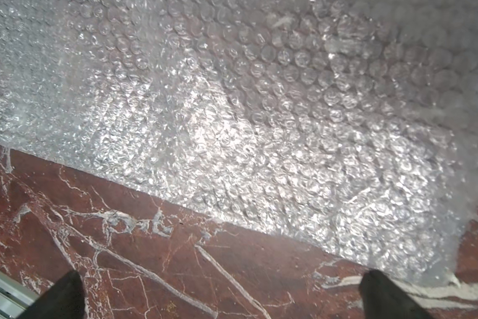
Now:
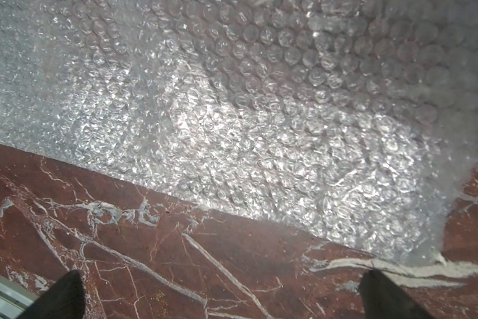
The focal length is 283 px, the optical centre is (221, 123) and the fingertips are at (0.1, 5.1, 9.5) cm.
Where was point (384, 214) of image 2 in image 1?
[397, 233]
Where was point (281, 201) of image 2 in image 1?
[294, 216]
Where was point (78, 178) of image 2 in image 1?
[95, 187]
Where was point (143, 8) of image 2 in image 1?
[166, 28]
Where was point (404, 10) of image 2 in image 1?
[418, 36]
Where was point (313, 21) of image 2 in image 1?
[329, 44]
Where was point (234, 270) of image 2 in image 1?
[245, 284]
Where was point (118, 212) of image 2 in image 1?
[133, 222]
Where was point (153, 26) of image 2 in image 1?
[175, 45]
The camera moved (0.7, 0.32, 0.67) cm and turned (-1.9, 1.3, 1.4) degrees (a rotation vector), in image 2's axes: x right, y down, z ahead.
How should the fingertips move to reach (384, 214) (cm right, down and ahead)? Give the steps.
Same point in image 1: (397, 233)
Lens distortion: small
With the camera's turn undone = (397, 233) rotated by (1.9, -1.3, -1.4) degrees = (389, 217)
Shift in x = 389 - 384 = 5 px, too small to triangulate
Depth by eye ≈ 17.6 cm
Right of the camera ≈ 10.1 cm
Down from the camera ≈ 5.3 cm
From the fingertips = (right, down, depth) - fingertips = (10.1, 5.3, 17.6) - (0.1, 5.1, 9.5) = (10.0, 0.2, 8.1) cm
Would the fingertips close on that exact spot? no
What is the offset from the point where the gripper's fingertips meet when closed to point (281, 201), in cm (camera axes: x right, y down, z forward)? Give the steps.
Same point in image 1: (294, 216)
Lens distortion: small
With the camera's turn undone = (294, 216) rotated by (1.9, -1.3, -1.4) degrees = (289, 204)
Shift in x = 289 - 281 = 8 px, too small to triangulate
Depth by eye ≈ 19.5 cm
Right of the camera ≈ 4.1 cm
Down from the camera ≈ 5.0 cm
From the fingertips = (right, down, depth) - fingertips = (4.1, 5.0, 19.5) - (0.1, 5.1, 9.5) = (4.0, -0.1, 10.0) cm
Would the fingertips close on that exact spot? no
